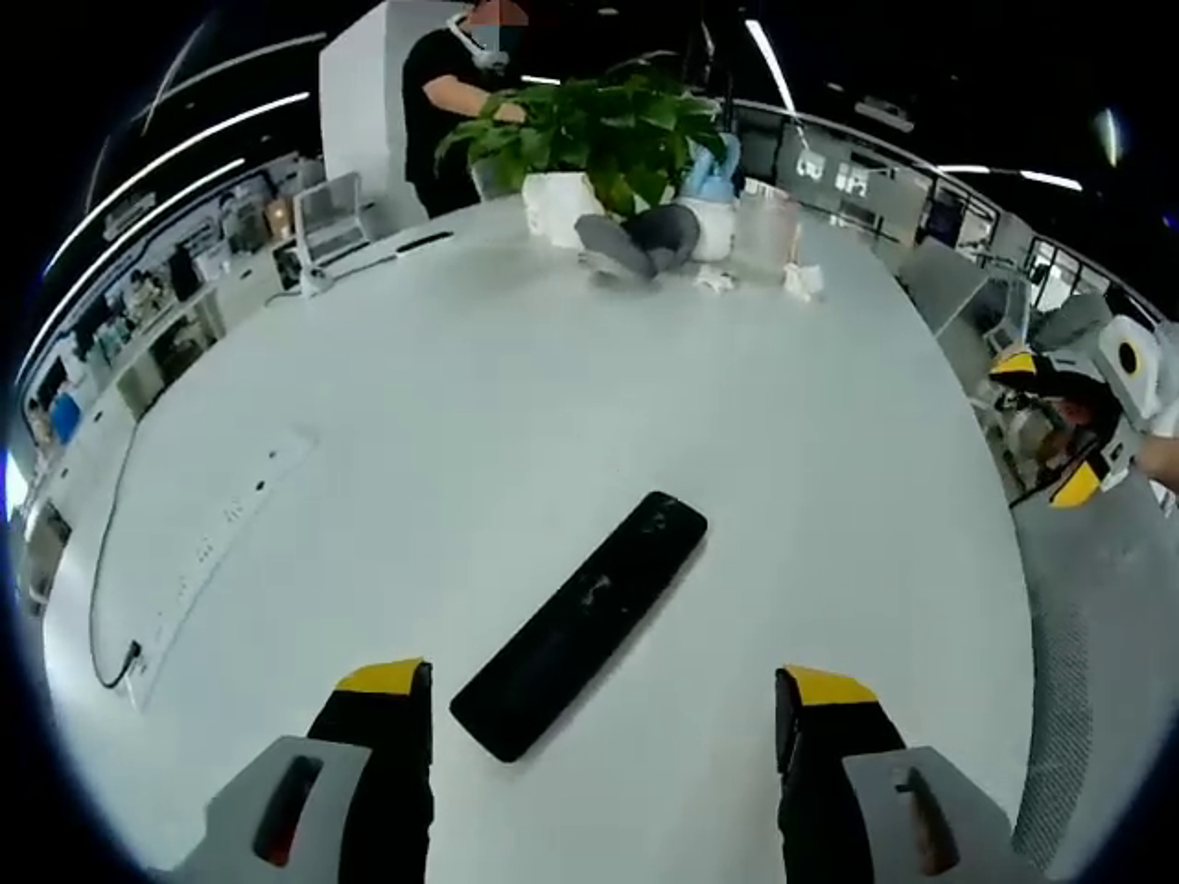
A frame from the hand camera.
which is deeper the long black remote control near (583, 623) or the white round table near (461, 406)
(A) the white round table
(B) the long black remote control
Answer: (A) the white round table
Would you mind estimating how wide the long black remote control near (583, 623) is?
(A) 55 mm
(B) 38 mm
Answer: (B) 38 mm
